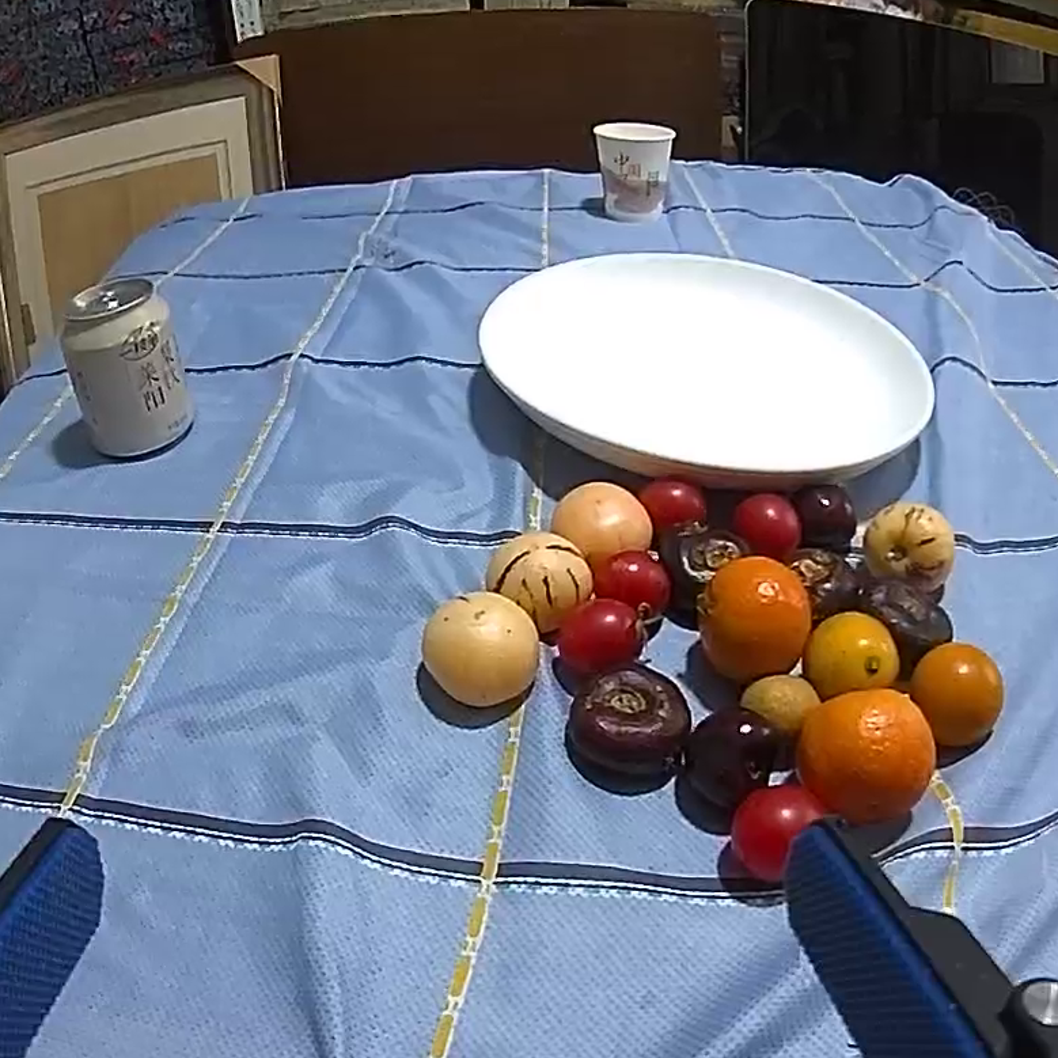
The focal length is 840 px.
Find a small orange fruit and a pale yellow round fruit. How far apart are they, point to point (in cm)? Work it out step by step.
Small orange fruit: pixel (751, 610), depth ≈ 27.8 cm
Pale yellow round fruit: pixel (480, 640), depth ≈ 29.3 cm
Offset across the image ≈ 9.5 cm
Depth offset = 29.3 − 27.8 = 1.5 cm
Distance = √(offset across the image² + depth offset²) = √(9.5² + 1.5²) = 9.6 cm
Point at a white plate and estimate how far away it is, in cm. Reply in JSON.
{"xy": [713, 371], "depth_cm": 46.0}
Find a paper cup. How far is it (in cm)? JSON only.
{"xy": [630, 150], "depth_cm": 63.8}
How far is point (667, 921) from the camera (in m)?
0.230
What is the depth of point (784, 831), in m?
0.225
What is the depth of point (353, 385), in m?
0.487
